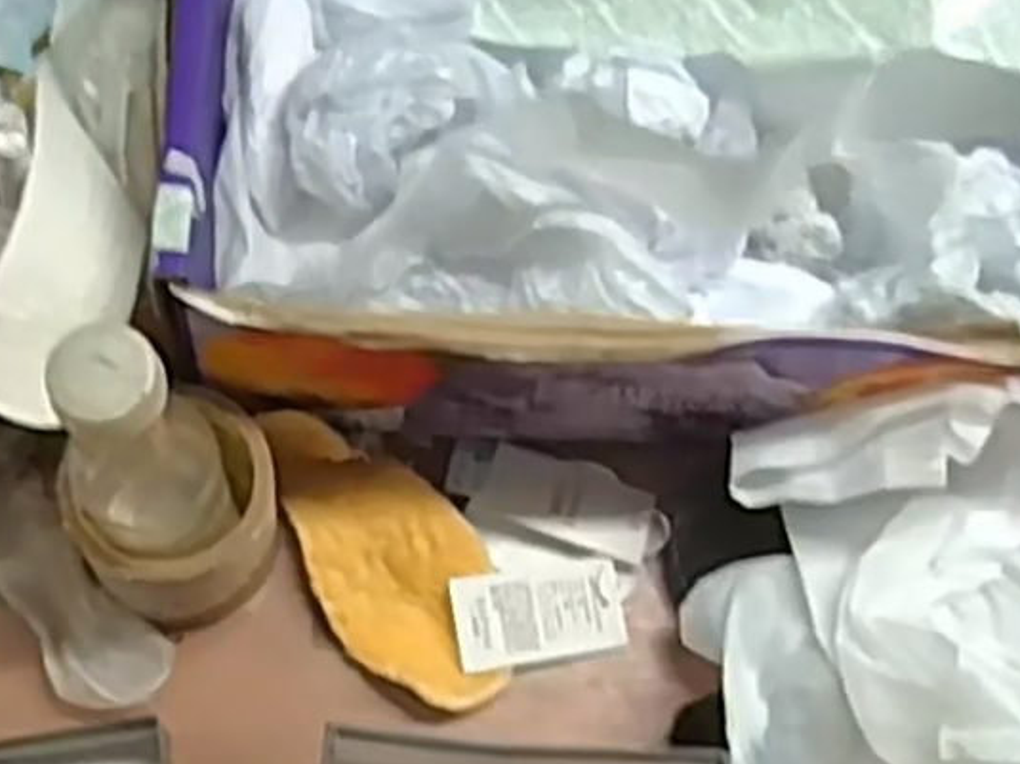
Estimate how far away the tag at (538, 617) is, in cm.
64.3
